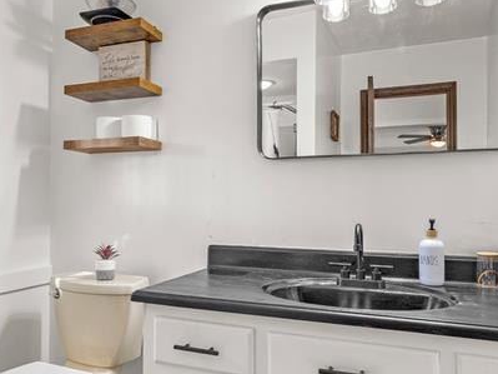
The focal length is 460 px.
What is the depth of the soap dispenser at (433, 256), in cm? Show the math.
Endpoints: (430, 218), (432, 285)
Actual size ≈ 22.3 cm
Size in pixels = √((432 − 430)² + (285 − 218)²) = 67 px
Depth = focal length × actual size ÷ size in pixels = 460 × 22.3 ÷ 67 = 153.1 cm
